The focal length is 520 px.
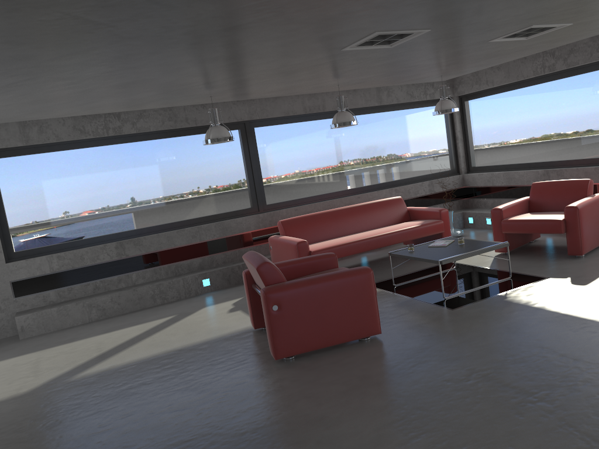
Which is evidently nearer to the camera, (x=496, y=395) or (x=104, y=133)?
(x=496, y=395)

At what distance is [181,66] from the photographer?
433cm

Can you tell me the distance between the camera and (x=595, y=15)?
193 inches

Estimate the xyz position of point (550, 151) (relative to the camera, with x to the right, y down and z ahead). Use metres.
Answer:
(4.09, -1.19, 8.46)

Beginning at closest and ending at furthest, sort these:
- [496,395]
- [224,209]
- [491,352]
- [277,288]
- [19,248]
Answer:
[496,395]
[491,352]
[277,288]
[19,248]
[224,209]

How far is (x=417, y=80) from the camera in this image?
7.99 metres

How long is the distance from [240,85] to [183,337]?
2.87m

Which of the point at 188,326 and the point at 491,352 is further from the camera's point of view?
the point at 188,326

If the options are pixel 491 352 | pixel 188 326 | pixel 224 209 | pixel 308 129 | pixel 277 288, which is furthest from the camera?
pixel 308 129

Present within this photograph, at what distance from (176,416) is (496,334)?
271 cm

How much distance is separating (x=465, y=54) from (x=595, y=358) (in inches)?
148

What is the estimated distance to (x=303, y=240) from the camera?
6.89 metres

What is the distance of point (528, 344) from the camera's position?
13.6 feet

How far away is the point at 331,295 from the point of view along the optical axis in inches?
181

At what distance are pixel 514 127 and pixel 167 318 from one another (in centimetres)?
659

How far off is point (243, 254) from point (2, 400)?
413 cm

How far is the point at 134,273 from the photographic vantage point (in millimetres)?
7533

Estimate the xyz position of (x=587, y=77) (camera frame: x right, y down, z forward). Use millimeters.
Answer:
(4249, -2174, 7667)

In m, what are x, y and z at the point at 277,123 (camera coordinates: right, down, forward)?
(-0.36, -1.65, 8.48)

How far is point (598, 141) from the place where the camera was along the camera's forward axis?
770 centimetres

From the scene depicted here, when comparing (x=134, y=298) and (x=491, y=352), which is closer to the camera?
(x=491, y=352)

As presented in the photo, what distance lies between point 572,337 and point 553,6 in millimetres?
2693

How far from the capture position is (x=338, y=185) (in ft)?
29.8
